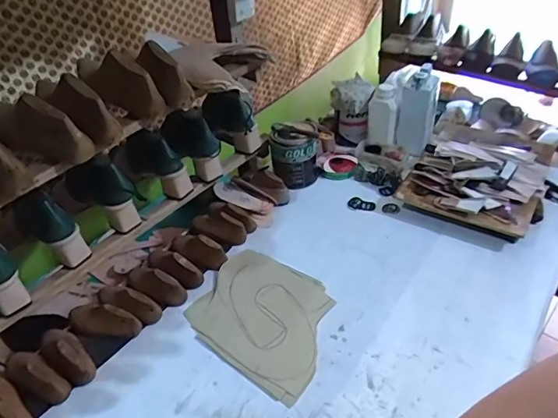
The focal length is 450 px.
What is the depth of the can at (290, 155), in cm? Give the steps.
Opposite edges: (293, 122), (293, 189)
True span ≈ 15.6 cm
Span in the image = 189 − 122 = 67 px
Depth = focal length × true span ÷ span in the image = 450 × 15.6 ÷ 67 = 104.8 cm
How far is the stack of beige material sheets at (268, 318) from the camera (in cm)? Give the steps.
Opposite edges: (191, 304), (304, 391)
True span ≈ 25.2 cm
Span in the image = √((304 − 191)² + (391 − 304)²) = 143 px
Depth = focal length × true span ÷ span in the image = 450 × 25.2 ÷ 143 = 79.3 cm
